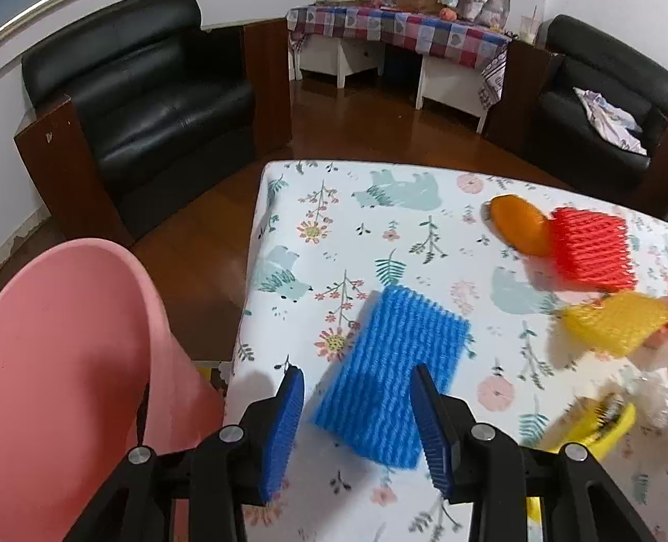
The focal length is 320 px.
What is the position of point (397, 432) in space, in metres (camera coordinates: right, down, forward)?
(0.028, 0.073, 0.129)

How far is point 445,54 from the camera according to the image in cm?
115.8

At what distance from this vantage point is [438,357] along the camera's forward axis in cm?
15.2

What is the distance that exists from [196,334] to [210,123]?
0.623 meters

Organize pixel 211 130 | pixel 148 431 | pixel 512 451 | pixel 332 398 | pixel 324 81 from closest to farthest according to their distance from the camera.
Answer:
pixel 512 451 → pixel 148 431 → pixel 332 398 → pixel 211 130 → pixel 324 81

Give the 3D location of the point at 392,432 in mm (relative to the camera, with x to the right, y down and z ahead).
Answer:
(26, 73, 130)

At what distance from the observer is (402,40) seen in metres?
1.238

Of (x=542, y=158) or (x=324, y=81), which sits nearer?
(x=542, y=158)

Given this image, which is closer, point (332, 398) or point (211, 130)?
point (332, 398)

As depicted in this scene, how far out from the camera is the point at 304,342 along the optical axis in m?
0.168

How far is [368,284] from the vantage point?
0.629 ft

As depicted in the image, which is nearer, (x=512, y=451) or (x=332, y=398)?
(x=512, y=451)

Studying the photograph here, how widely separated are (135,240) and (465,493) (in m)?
1.088

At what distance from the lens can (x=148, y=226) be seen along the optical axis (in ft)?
2.978

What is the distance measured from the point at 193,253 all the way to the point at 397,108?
4.139 feet

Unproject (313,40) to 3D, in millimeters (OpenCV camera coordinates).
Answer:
(-156, -1407, 1570)

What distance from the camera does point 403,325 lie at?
0.161m

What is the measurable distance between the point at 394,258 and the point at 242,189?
96.5cm

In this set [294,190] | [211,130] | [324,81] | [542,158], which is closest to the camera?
[294,190]

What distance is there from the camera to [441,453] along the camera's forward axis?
2.76 inches

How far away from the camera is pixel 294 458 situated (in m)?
0.129

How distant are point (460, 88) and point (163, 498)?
5.474ft

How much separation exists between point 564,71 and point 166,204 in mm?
1858
